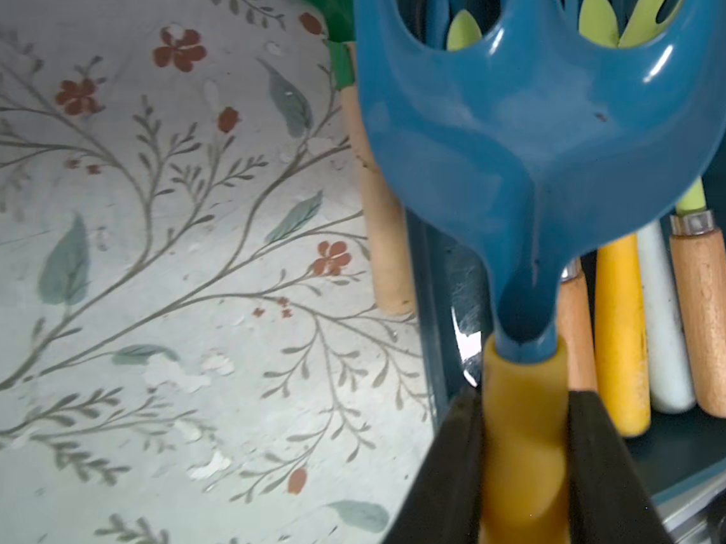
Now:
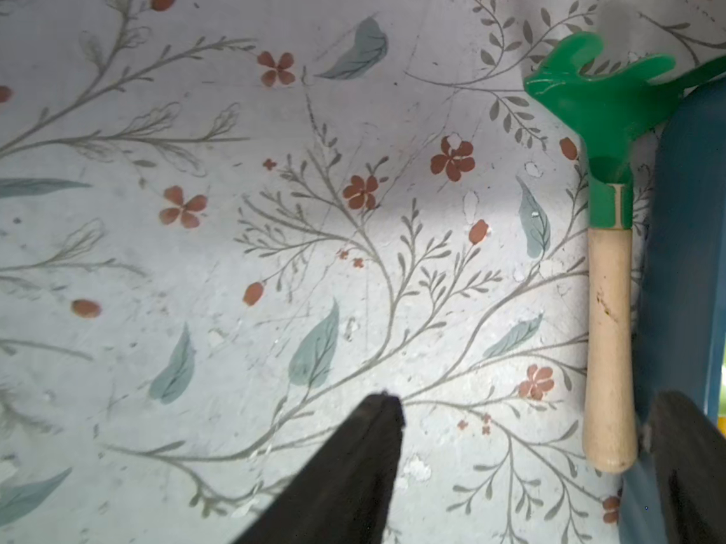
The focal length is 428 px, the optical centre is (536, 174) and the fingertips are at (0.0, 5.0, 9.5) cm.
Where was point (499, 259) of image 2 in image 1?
[258, 144]
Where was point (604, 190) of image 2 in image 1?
[341, 51]
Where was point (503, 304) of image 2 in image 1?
[275, 188]
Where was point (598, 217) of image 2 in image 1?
[342, 78]
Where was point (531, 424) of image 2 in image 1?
[335, 299]
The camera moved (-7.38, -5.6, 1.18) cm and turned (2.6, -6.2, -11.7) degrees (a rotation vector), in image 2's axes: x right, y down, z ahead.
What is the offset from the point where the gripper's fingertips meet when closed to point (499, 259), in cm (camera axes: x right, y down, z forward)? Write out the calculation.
In image 1: (258, 144)
Lens distortion: small
Corrected for the turn = (258, 144) rotated by (-2.6, 6.2, 11.7) degrees = (330, 117)
Parallax in x = 330 - 499 = -169 px
Pixels from centre = 330 - 536 = -206 px
Depth = (focal length · move right - pixels from centre · move ahead) / parallax = (428 · (-7.38) - (-206) · 1.18) / (-169) = (-3158.64 - (-243.08)) / (-169) = -2915.56 / (-169) = 17.3 cm
Right of the camera ≈ -1.5 cm
Down from the camera ≈ 3.2 cm
Offset = (right, down, depth) - fingertips = (-1.5, 3.2, 17.3) - (0.0, 5.0, 9.5) = (-1.5, -1.8, 7.8) cm
Between the fingers? no
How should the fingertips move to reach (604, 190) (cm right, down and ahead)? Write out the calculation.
In image 1: (341, 51)
Lens distortion: small
Corrected for the turn = (341, 51) rotated by (-2.6, 6.2, 11.7) degrees = (421, 46)
Parallax in x = 421 - 604 = -183 px
Pixels from centre = 421 - 536 = -115 px
Depth = (focal length · move right - pixels from centre · move ahead) / parallax = (428 · (-7.38) - (-115) · 1.18) / (-183) = (-3158.64 - (-135.7)) / (-183) = -3022.94 / (-183) = 16.5 cm
Right of the camera = (x - centre x) · depth / focal length = (604 - 536) · 16.5 / 428 = 2.6 cm
Down from the camera = (y - centre y) · depth / focal length = (190 - 174) · 16.5 / 428 = 0.6 cm
Offset = (right, down, depth) - fingertips = (2.6, 0.6, 16.5) - (0.0, 5.0, 9.5) = (2.6, -4.4, 7.0) cm
Between the fingers? no
